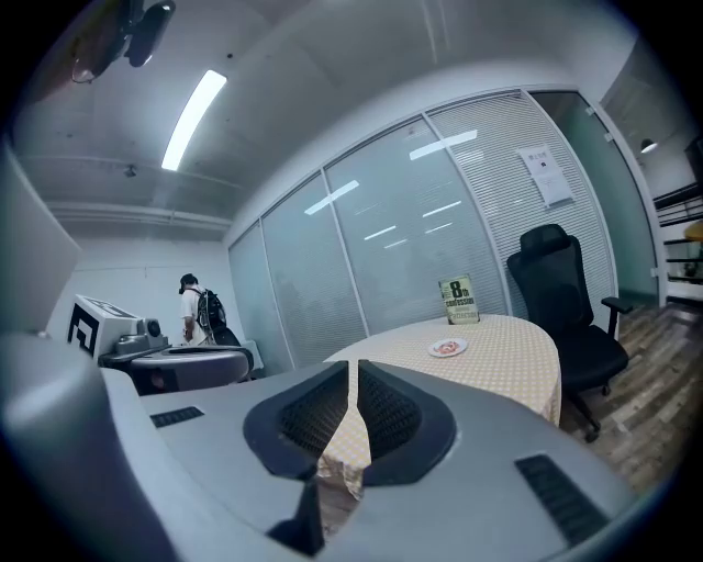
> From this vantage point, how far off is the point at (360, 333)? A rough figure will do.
1.4 metres.
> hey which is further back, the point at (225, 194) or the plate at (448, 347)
The point at (225, 194).
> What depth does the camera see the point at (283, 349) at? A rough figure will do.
1.9 metres.
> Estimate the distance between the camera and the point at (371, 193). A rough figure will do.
1.3 metres.
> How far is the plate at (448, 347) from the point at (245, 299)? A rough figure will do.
2.6 metres.
